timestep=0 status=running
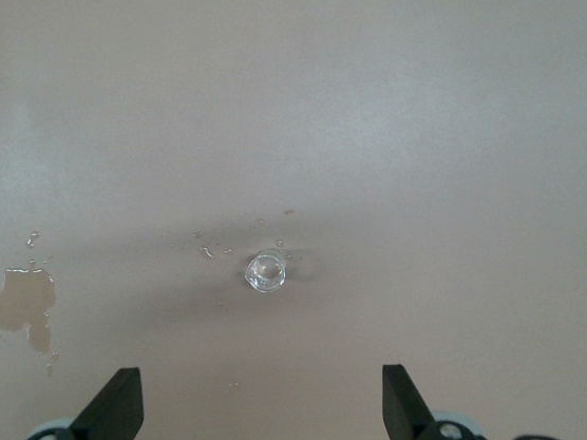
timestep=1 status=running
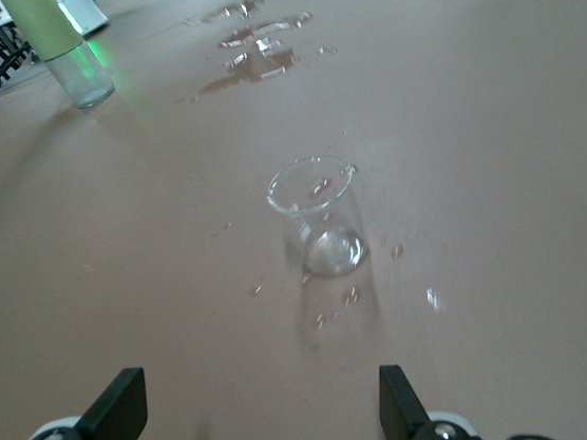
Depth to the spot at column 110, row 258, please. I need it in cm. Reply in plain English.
Approximately 35.0 cm.
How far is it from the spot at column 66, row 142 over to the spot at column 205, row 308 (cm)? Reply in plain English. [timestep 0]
Approximately 31.8 cm.
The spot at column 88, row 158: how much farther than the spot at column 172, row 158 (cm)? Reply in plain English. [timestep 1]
About 7.3 cm.
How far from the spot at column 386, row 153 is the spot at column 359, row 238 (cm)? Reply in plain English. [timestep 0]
About 12.7 cm apart.
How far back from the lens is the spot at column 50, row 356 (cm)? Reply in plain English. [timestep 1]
Depth: 28.9 cm.
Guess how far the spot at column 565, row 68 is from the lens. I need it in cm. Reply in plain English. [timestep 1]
The depth is 33.5 cm.
